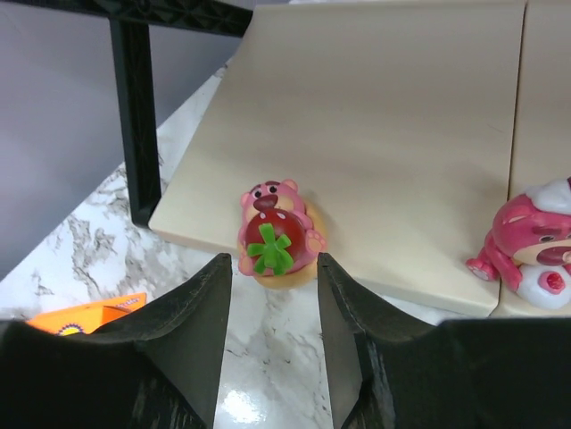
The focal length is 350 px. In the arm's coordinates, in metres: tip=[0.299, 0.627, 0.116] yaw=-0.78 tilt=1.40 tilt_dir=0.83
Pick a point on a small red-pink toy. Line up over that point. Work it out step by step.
Small red-pink toy: pixel (526, 250)
Going straight down, the gripper lands at: (306, 304)
Offset right in the image ≈ 0.104 m
Offset up in the image ≈ 0.002 m
Image right, in the arm's axes = (cos(yaw), sin(yaw)) = (cos(-0.78), sin(-0.78)) = (0.711, -0.703)
Image up, in the arm's axes = (-sin(yaw), cos(yaw)) = (0.703, 0.711)
Move = offset right × image right + offset up × image up = 0.104 × (0.711, -0.703) + 0.002 × (0.703, 0.711) = (0.075, -0.072) m
New position = tip + move = (0.299, 0.627) + (0.075, -0.072) = (0.374, 0.555) m
Distance to move = √(0.075² + (-0.072)²) = 0.104 m
Lined up before the move (within 0.02 m)? 0.104 ≥ 0.02, so no
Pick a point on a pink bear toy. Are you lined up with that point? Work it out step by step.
Pink bear toy: pixel (270, 196)
Going straight down, the gripper lands at: (306, 304)
Offset right in the image ≈ -0.008 m
Offset up in the image ≈ 0.047 m
Image right, in the arm's axes = (cos(yaw), sin(yaw)) = (cos(-0.78), sin(-0.78)) = (0.711, -0.703)
Image up, in the arm's axes = (-sin(yaw), cos(yaw)) = (0.703, 0.711)
Move = offset right × image right + offset up × image up = -0.008 × (0.711, -0.703) + 0.047 × (0.703, 0.711) = (0.027, 0.039) m
New position = tip + move = (0.299, 0.627) + (0.027, 0.039) = (0.326, 0.666) m
Distance to move = √(0.027² + 0.039²) = 0.047 m
Lined up (within 0.02 m)? 0.047 ≥ 0.02, so no
